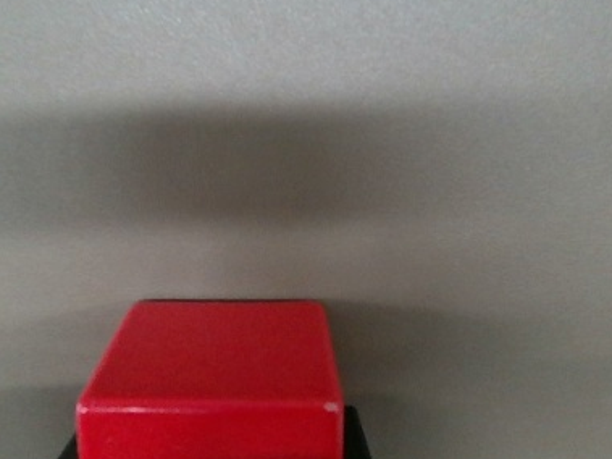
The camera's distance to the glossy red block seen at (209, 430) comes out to 0.118 m.
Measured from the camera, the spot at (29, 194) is 0.149 m away.
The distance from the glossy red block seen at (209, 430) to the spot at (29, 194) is 0.074 m.
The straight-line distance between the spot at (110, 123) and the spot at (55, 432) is 0.086 m.
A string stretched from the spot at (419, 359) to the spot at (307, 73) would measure 0.079 m.
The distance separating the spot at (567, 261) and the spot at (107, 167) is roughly 0.117 m.
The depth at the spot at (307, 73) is 0.145 m.
